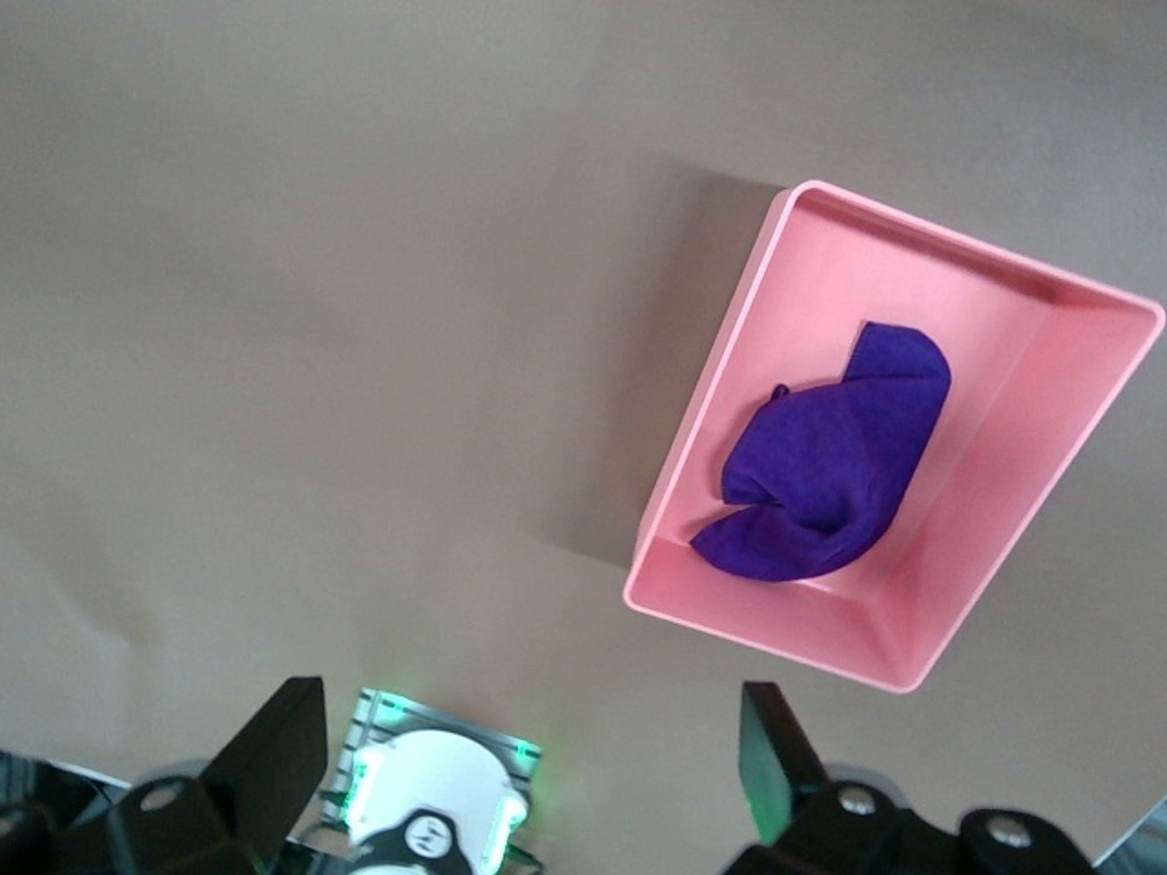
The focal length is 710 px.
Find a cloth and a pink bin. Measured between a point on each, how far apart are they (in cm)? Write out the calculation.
Cloth: at (825, 460), depth ≈ 53.8 cm
Pink bin: at (1043, 345), depth ≈ 51.1 cm
Gap across the image ≈ 17.4 cm
Depth gap = 53.8 - 51.1 = 2.7 cm
Straight-line distance = sqrt(gap across the image^2 + depth gap^2) = sqrt(17.4^2 + 2.7^2) = 17.6 cm
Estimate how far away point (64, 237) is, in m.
0.561
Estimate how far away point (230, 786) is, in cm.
11.3
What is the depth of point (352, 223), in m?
0.537
